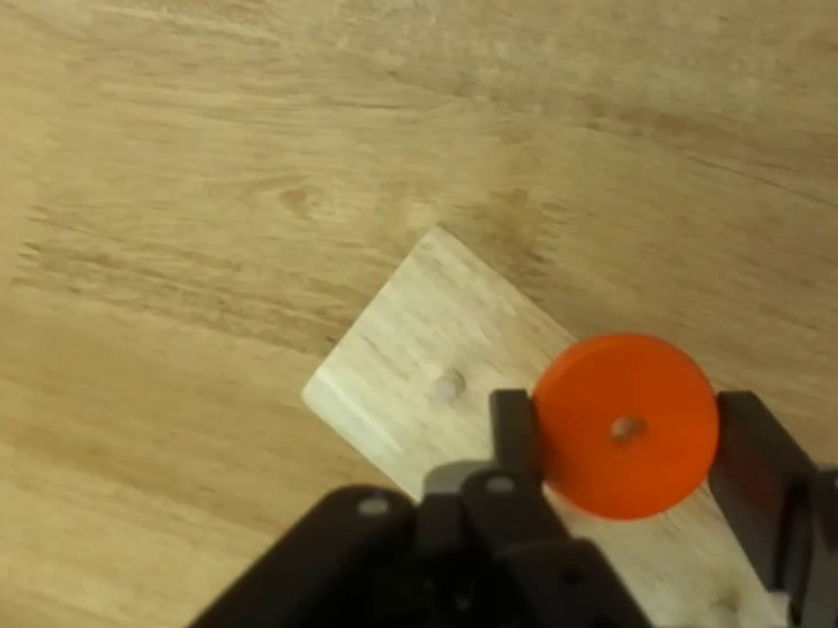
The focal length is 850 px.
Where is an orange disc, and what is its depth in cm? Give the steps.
Location: (621, 397)
Edge pixels: (613, 335), (643, 516)
Apparent span = sqrt((643 - 613)**2 + (516 - 335)**2) = 183 px
Real span ~ 3.6 cm
Distance = focal length * real span / apparent span = 850 * 3.6 / 183 = 16.7 cm
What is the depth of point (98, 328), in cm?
22.3
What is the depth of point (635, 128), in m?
0.202
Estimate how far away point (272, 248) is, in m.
0.216
